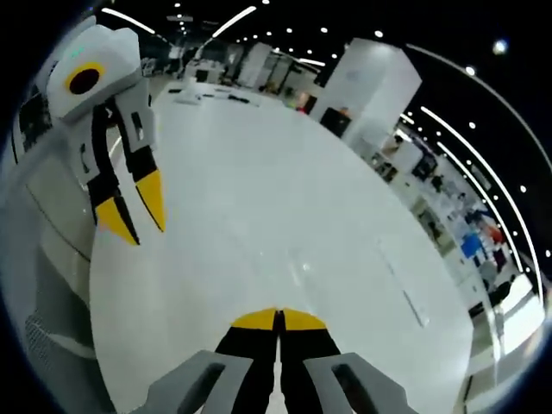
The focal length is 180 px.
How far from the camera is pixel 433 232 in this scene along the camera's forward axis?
2.218 meters

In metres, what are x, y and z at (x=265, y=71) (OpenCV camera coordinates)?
(-0.312, -4.045, 3.731)

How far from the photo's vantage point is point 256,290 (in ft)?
0.843

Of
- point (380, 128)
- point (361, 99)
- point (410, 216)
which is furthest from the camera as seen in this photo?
point (380, 128)

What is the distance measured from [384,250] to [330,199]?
0.225 meters

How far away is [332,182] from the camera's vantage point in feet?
2.100

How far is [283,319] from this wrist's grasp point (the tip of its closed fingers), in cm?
3.6

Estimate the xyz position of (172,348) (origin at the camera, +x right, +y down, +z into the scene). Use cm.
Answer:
(-12.6, 15.4, 15.2)

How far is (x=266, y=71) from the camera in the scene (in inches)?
147.01

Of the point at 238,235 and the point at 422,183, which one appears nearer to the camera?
the point at 238,235

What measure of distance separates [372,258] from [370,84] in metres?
2.378

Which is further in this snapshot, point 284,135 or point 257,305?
point 284,135

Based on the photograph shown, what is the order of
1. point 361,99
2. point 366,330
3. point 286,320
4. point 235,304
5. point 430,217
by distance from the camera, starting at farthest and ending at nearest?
point 430,217
point 361,99
point 366,330
point 235,304
point 286,320

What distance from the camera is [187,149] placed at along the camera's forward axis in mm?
460

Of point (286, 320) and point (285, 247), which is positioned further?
point (285, 247)

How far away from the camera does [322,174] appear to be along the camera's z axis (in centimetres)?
65.6

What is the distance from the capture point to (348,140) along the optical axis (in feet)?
6.942

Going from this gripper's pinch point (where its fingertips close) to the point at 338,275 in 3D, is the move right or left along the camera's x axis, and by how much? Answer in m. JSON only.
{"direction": "right", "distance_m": 0.111}

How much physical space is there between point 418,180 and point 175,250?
2.976m

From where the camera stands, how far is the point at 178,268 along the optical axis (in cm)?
23.1

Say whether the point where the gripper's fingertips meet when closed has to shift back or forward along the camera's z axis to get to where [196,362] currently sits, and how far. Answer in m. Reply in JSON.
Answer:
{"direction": "back", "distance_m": 0.082}

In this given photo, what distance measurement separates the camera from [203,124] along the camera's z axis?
2.068ft

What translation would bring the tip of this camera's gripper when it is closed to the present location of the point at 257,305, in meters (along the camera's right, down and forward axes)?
(-0.039, 0.067, 0.113)

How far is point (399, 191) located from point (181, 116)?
228.5 centimetres

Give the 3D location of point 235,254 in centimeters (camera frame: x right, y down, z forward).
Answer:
(-6.7, 5.5, 29.0)

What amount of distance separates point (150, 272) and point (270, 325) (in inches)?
8.58

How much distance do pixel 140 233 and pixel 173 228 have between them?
62 mm
